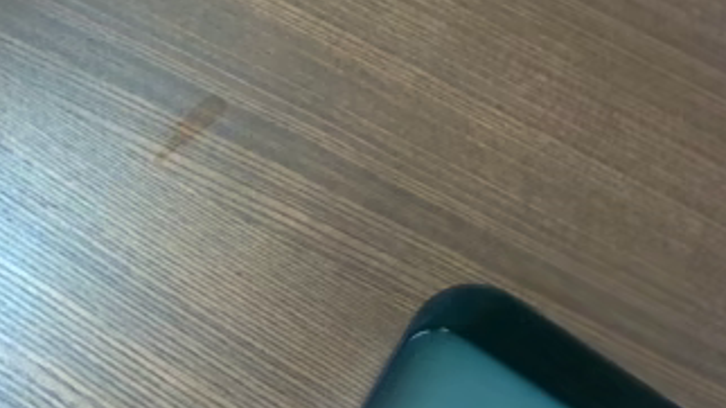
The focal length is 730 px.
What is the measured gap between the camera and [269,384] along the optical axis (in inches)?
10.33

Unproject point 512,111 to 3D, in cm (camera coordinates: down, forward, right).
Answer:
(-3.9, 32.8, 6.3)

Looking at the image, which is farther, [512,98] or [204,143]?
[512,98]

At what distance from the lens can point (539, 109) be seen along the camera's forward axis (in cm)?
33.1

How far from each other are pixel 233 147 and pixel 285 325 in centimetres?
7.4

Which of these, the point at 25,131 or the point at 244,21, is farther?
the point at 244,21

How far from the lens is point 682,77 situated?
13.98 inches

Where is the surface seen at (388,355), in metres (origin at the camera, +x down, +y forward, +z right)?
(0.057, 0.277, 0.009)

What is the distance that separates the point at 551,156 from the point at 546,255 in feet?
0.145

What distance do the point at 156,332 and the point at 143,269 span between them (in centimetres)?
2.4

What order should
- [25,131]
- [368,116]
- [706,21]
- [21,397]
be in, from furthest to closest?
[706,21] → [368,116] → [25,131] → [21,397]

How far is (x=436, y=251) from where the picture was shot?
11.68 inches

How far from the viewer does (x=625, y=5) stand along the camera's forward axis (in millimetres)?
362

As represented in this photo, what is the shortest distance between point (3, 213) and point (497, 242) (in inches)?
7.60

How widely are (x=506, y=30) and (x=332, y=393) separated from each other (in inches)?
7.08

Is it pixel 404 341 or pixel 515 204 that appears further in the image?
pixel 515 204

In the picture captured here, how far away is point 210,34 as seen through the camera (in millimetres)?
305

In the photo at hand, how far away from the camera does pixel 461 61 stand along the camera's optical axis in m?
0.330

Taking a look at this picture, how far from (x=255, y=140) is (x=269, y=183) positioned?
19 millimetres

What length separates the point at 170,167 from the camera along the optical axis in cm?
28.1

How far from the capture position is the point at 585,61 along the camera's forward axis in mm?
346

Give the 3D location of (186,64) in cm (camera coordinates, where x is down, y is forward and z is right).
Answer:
(-5.8, 29.8, -7.3)

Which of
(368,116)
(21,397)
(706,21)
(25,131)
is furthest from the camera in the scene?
(706,21)
